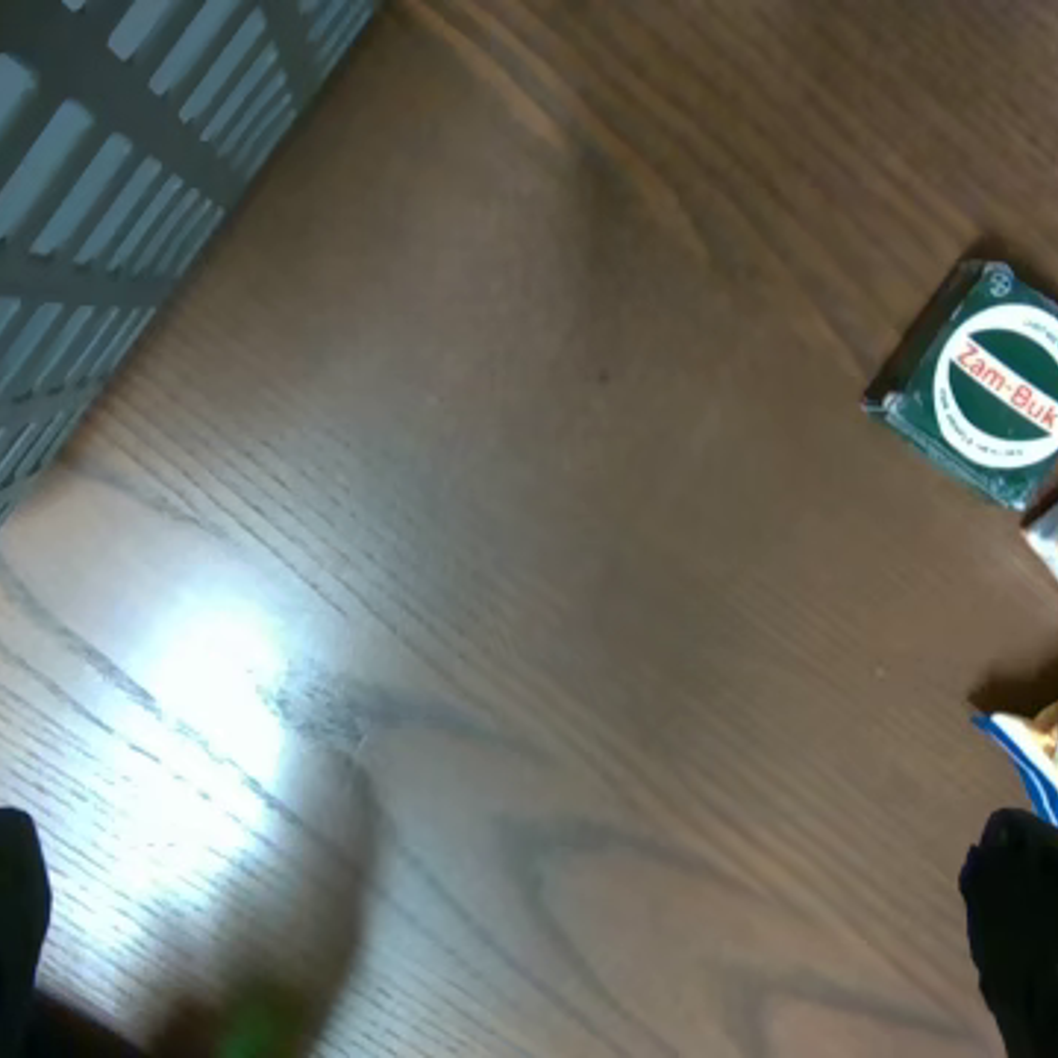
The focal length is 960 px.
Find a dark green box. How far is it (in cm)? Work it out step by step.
Position in the image: (991, 386)
Opposite edges: (938, 462), (1050, 304)
Size in pixels = sqrt((1050 - 938)**2 + (462 - 304)**2) = 194 px
Physical size ~ 6.5 cm
Distance = focal length * physical size / size in pixels = 960 * 6.5 / 194 = 32.2 cm
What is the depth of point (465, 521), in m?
0.350
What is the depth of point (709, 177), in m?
0.336
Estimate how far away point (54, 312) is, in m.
0.208
